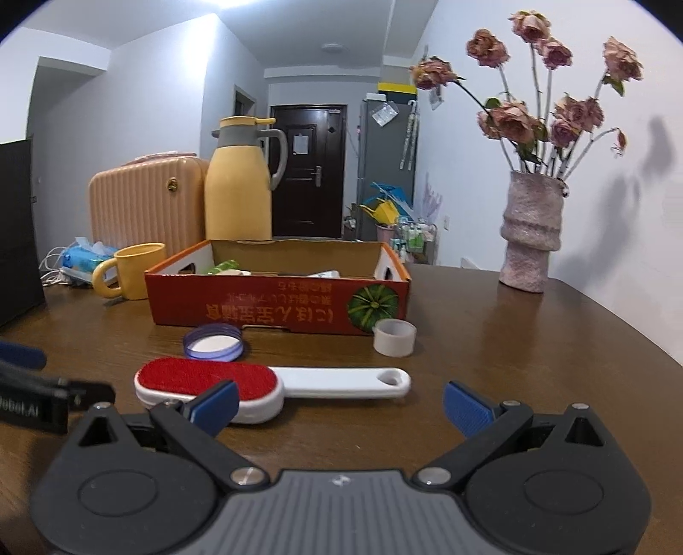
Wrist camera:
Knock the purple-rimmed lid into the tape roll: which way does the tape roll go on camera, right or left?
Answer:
Right.
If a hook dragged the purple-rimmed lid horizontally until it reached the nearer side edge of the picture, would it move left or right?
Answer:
Left.
